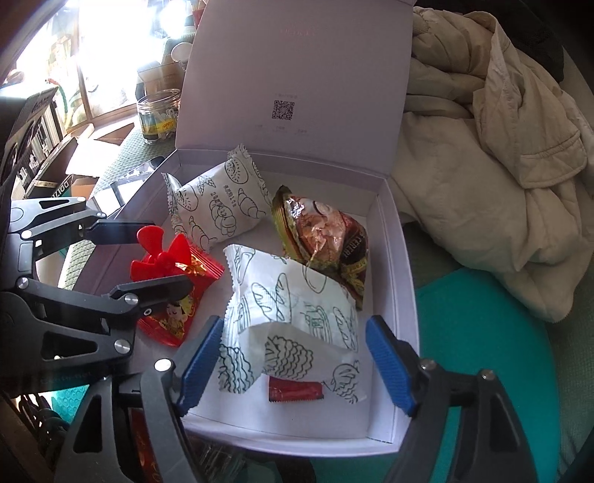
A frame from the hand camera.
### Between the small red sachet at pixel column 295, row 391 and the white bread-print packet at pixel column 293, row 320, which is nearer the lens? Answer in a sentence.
That's the white bread-print packet.

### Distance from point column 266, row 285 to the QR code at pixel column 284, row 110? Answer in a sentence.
That's roughly 16.6 centimeters.

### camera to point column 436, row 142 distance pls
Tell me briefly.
Estimated at 19.1 centimeters.

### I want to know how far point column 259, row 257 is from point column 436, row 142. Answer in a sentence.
My estimate is 22.5 centimeters.

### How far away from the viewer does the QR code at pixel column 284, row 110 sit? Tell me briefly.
18.0 centimeters.

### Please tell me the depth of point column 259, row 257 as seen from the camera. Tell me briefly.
Somewhere near 12.2 centimeters.

